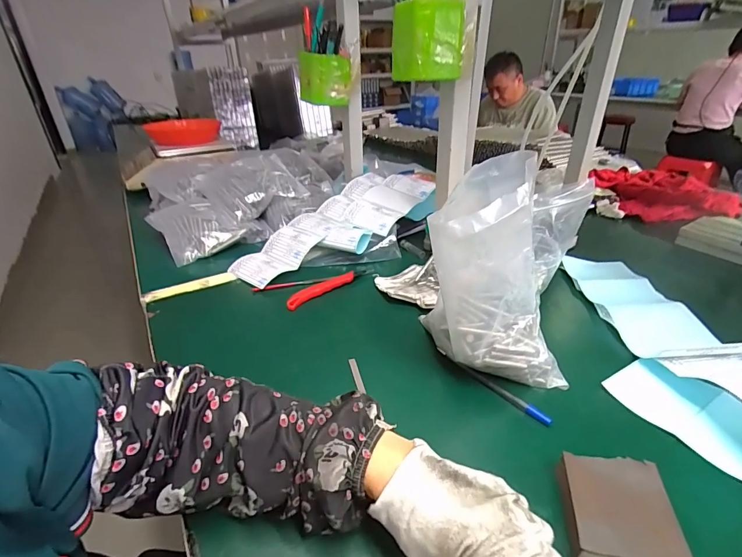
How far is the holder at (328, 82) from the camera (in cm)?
69.1
